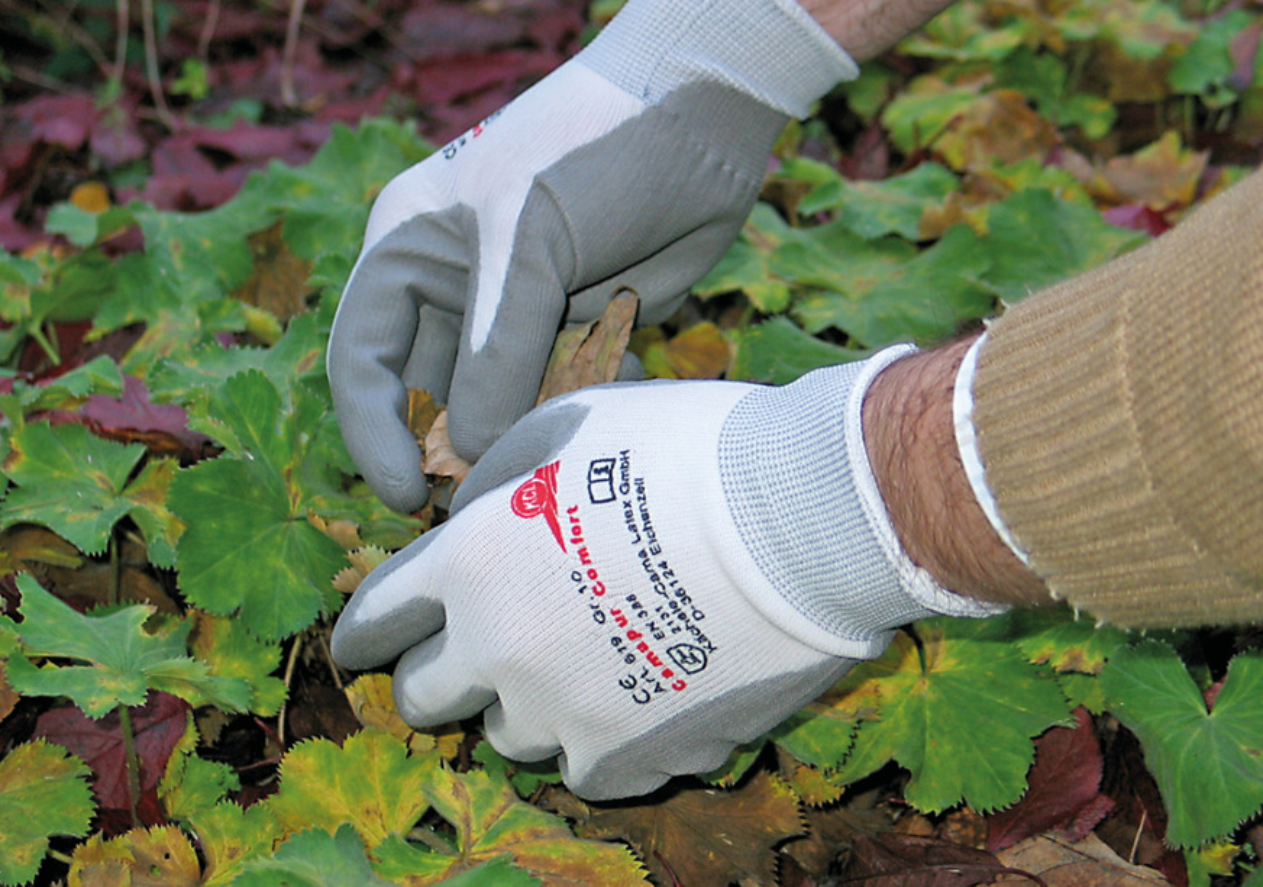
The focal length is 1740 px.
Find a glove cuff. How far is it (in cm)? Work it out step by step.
Position in the image: (824, 515)
Edge pixels: (778, 390), (877, 654)
Apparent size = √((877 − 778)² + (654 − 390)²) = 282 px
Actual size ≈ 8.8 cm
Distance from the camera = focal length × actual size ÷ apparent size = 1740 × 8.8 ÷ 282 = 54.3 cm
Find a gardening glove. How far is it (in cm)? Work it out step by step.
Position in the image: (646, 576)
Edge pixels: (345, 663), (878, 500)
Apparent size = √((878 − 345)² + (663 − 500)²) = 557 px
Actual size ≈ 18.3 cm
Distance from the camera = focal length × actual size ÷ apparent size = 1740 × 18.3 ÷ 557 = 57.2 cm
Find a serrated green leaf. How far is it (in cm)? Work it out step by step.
Position in the image: (259, 510)
Edge pixels: (257, 632), (262, 374)
Apparent size = √((262 − 257)² + (632 − 374)²) = 258 px
Actual size ≈ 9.6 cm
Distance from the camera = focal length × actual size ÷ apparent size = 1740 × 9.6 ÷ 258 = 64.7 cm
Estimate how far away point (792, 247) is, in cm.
84.9
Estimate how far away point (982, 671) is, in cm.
64.2
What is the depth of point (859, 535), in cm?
53.2
